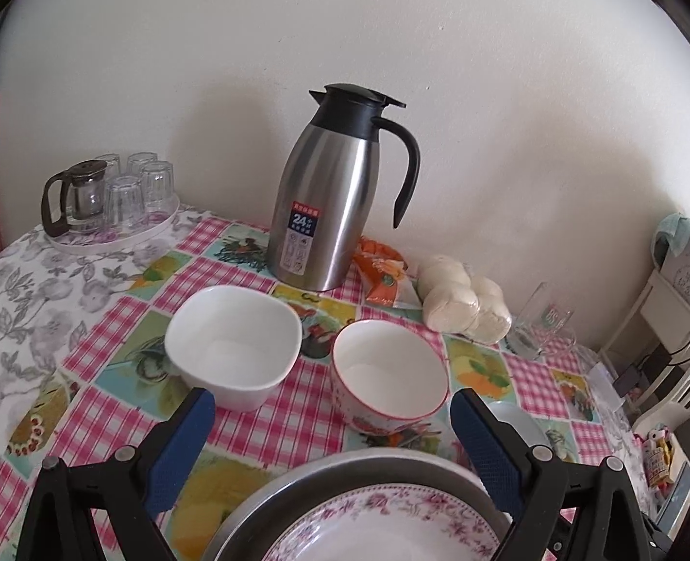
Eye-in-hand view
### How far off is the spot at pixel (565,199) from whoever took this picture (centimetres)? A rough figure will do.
45 centimetres

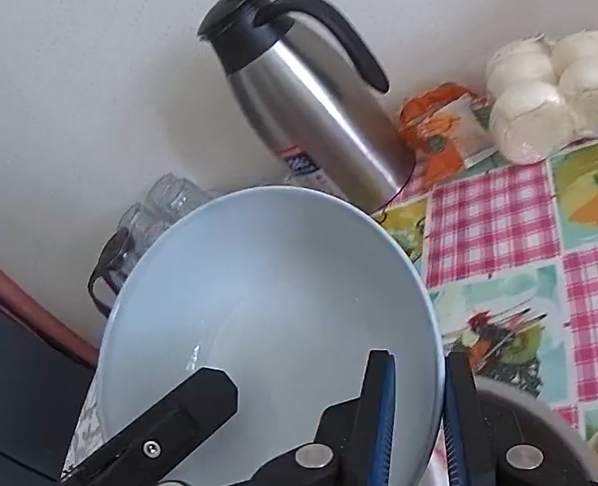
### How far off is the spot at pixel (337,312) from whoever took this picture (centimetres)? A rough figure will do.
15 centimetres

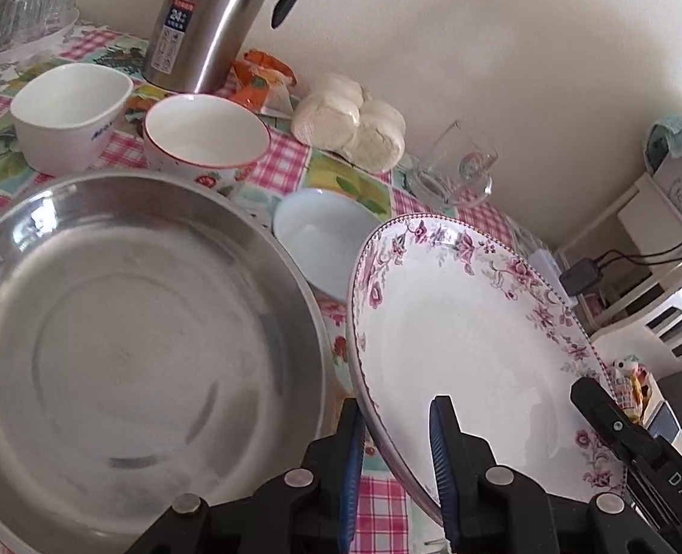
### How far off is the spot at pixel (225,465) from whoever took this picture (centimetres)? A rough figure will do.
16 centimetres

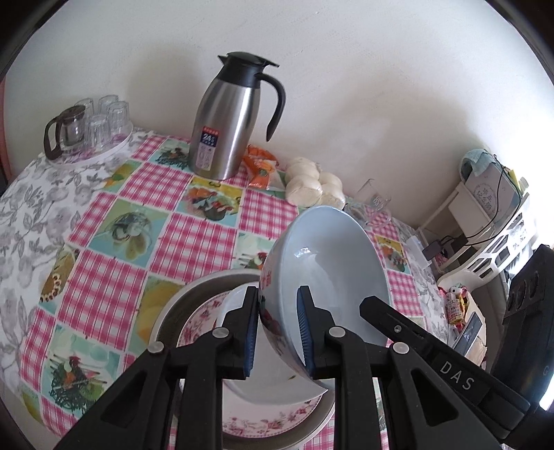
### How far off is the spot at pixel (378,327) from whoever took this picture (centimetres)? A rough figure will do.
13 centimetres

